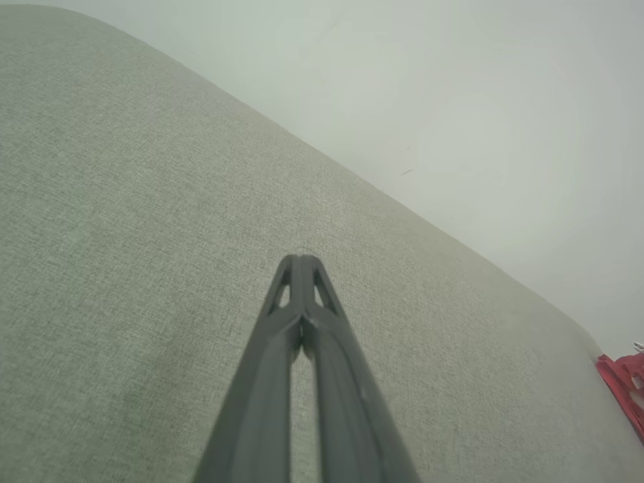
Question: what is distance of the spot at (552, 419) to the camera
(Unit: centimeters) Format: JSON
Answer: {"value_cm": 31.1}

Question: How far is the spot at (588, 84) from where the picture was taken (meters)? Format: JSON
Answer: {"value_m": 0.586}

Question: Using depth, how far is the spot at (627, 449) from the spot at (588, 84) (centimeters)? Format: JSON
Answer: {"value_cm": 55.7}

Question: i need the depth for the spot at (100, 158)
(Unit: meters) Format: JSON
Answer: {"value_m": 0.203}

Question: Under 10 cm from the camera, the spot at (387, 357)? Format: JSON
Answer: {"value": false}

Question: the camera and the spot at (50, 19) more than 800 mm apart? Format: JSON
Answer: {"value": false}

